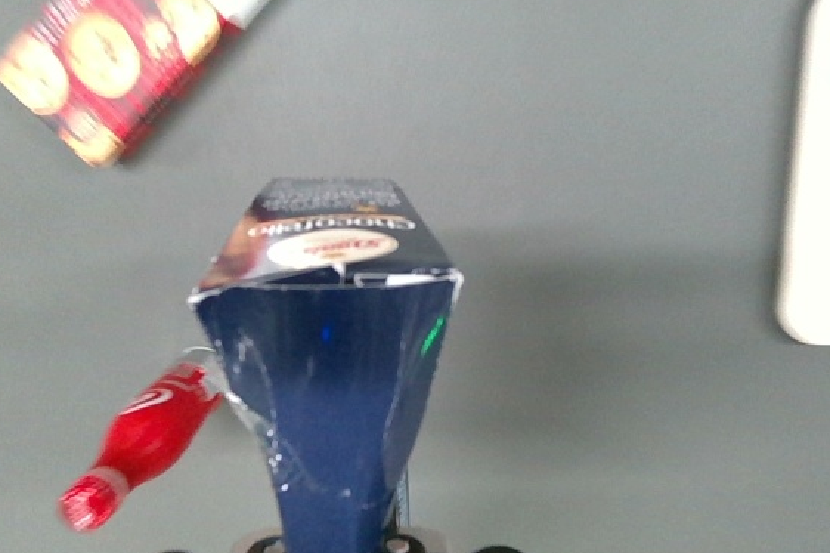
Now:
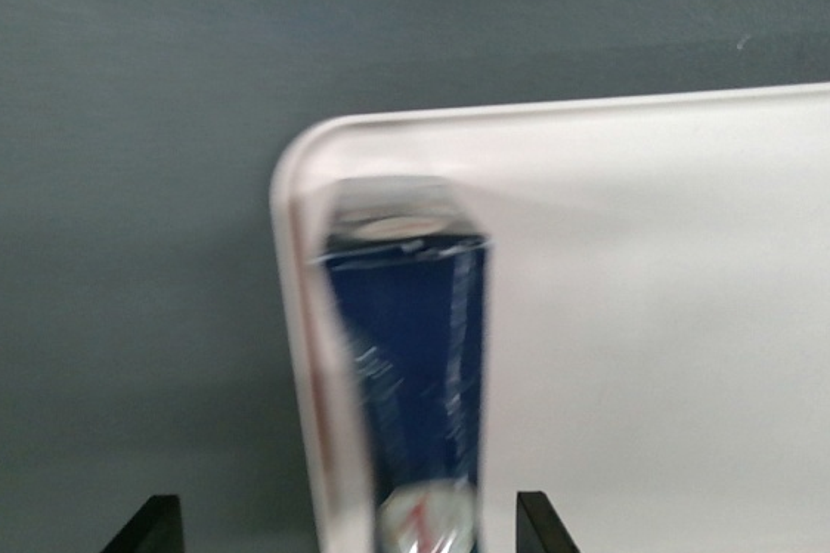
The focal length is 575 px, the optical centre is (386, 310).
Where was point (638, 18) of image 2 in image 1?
out of view
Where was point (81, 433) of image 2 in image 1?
out of view
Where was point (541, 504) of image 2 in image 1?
on the gripper
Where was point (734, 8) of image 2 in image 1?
out of view
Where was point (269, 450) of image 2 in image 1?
out of view
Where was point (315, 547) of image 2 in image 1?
out of view
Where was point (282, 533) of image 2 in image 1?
out of view
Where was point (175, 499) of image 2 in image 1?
on the gripper
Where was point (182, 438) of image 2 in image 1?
out of view
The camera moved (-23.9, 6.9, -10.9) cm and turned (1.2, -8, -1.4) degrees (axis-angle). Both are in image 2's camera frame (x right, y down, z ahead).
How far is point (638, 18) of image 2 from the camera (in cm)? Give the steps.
Same point in image 1: out of view, so can't triangulate
Estimated depth ≈ 22.3 cm
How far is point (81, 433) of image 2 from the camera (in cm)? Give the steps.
Same point in image 1: out of view, so can't triangulate
Estimated depth ≈ 28.1 cm
